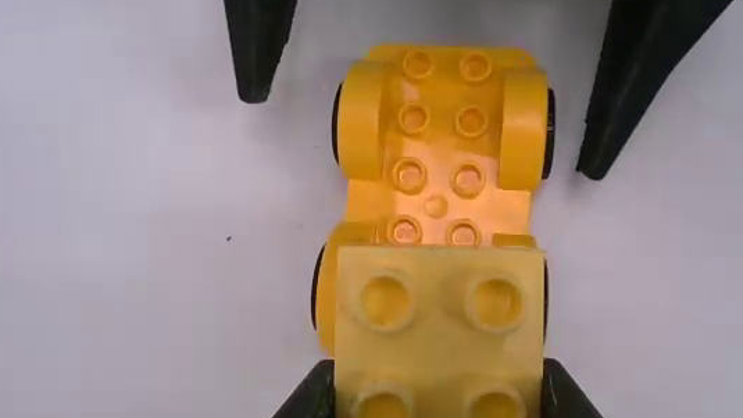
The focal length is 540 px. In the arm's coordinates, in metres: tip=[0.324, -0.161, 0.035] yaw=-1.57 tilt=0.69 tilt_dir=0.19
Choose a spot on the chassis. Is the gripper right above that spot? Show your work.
Chassis: pixel (440, 142)
Going straight down, the gripper lands at: (428, 392)
Offset right in the picture ≈ -0.003 m
Offset up in the picture ≈ 0.061 m
Picture right, in the arm's axes = (cos(yaw), sin(yaw)) = (cos(-1.57), sin(-1.57)) = (0.001, -1.000)
Picture up, in the arm's axes = (-sin(yaw), cos(yaw)) = (1.000, 0.001)
Move = offset right · picture right + offset up · picture up = -0.003 · (0.001, -1.000) + 0.061 · (1.000, 0.001) = (0.061, 0.003) m
Target = tip + move = (0.324, -0.161) + (0.061, 0.003) = (0.385, -0.158) m
Length of the move = √(0.061² + 0.003²) = 0.061 m
Lined up (within 0.02 m)? 0.061 ≥ 0.02, so no
